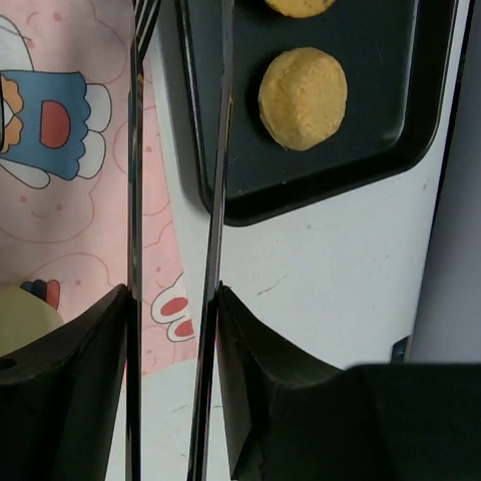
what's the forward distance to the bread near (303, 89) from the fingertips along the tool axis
155 mm.
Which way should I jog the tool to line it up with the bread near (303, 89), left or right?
Right.
